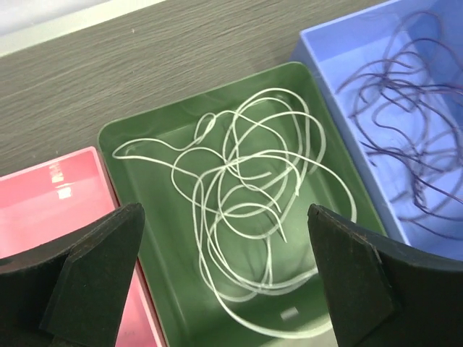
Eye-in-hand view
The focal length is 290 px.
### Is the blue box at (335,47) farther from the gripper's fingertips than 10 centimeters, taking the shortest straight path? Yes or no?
Yes.

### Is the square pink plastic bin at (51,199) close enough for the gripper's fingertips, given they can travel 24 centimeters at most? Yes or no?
Yes.

